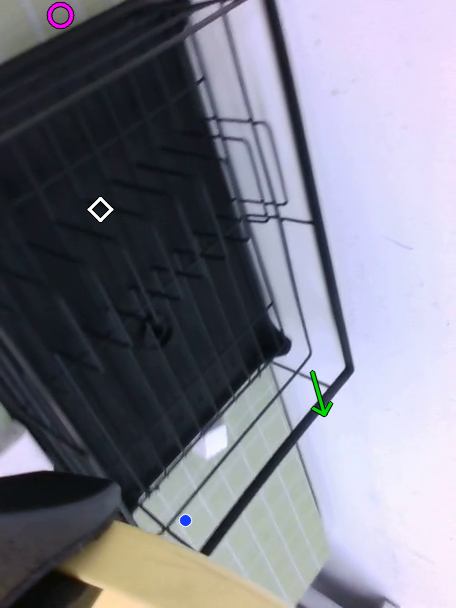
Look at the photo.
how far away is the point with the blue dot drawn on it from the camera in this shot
71.0 centimeters
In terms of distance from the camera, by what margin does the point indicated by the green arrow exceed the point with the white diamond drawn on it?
29.2 centimeters
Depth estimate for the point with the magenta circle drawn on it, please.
46.0 centimeters
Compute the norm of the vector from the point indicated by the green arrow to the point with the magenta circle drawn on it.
57.3 centimeters
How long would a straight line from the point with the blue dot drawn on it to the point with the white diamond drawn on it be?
41.3 centimeters
